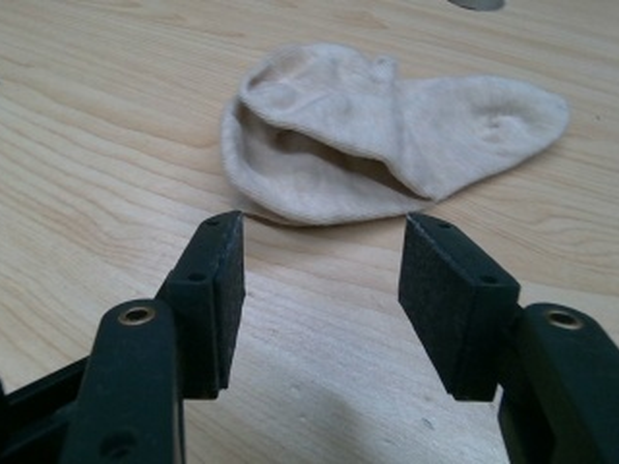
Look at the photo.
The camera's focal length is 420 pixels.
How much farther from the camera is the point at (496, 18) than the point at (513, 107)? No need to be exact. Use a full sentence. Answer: Along the optical axis, the point at (496, 18) is offset behind the point at (513, 107) by 0.10 metres.
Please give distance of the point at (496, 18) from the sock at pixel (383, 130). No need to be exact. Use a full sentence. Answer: distance from the point at (496, 18) to the sock at pixel (383, 130) is roughly 0.21 metres
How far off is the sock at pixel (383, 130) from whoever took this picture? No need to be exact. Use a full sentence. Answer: The photo places the sock at pixel (383, 130) at a depth of 0.17 metres.
